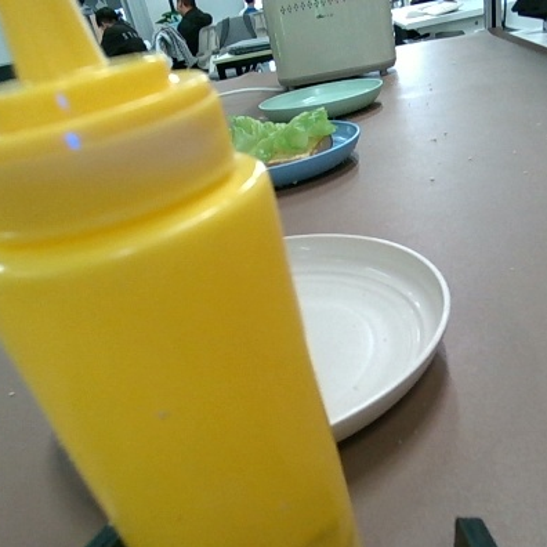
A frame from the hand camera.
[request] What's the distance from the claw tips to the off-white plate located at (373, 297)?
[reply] My estimate: 160 millimeters.
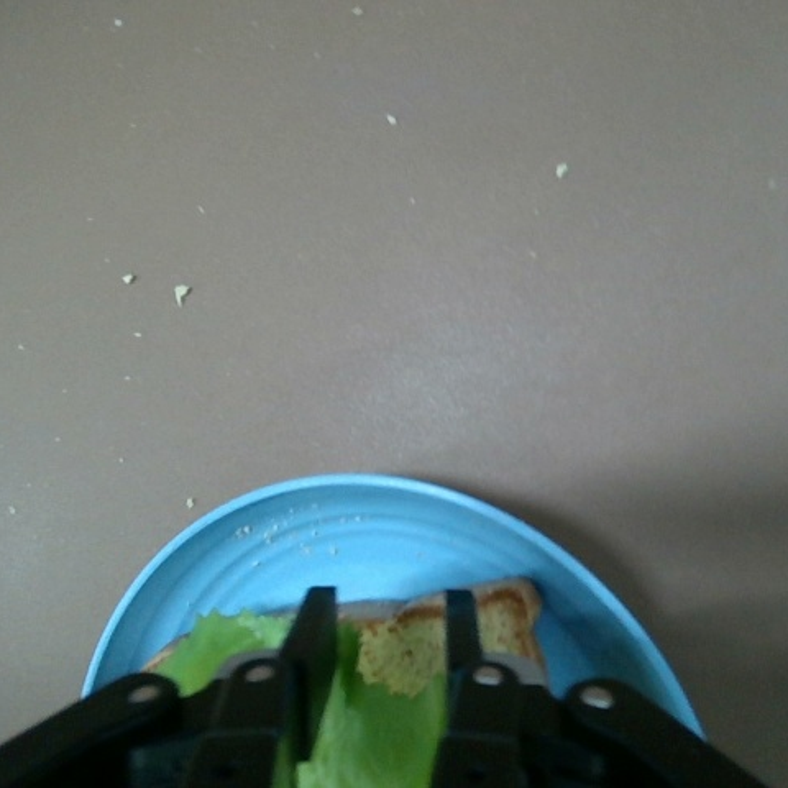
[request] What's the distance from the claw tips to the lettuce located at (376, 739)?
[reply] My estimate: 27 millimeters.
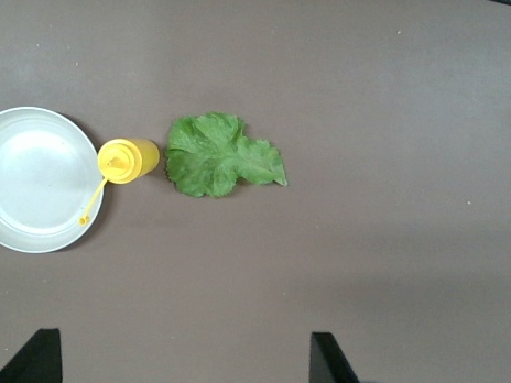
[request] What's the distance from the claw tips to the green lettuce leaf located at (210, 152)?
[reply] My estimate: 412 millimeters.
